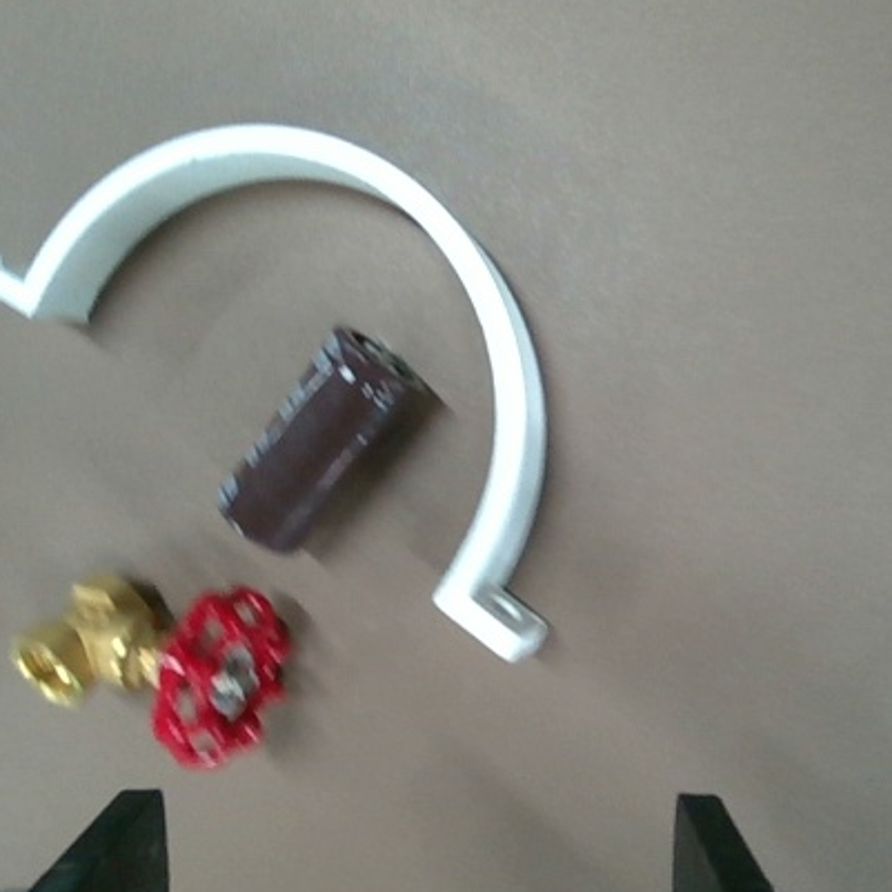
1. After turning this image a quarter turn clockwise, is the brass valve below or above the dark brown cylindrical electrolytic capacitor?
above
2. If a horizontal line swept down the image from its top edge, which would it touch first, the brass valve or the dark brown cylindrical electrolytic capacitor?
the dark brown cylindrical electrolytic capacitor
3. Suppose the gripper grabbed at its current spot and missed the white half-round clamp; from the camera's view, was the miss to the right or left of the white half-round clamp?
right
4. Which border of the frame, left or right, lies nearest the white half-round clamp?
left
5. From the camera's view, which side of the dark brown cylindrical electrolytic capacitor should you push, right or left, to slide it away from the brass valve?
left
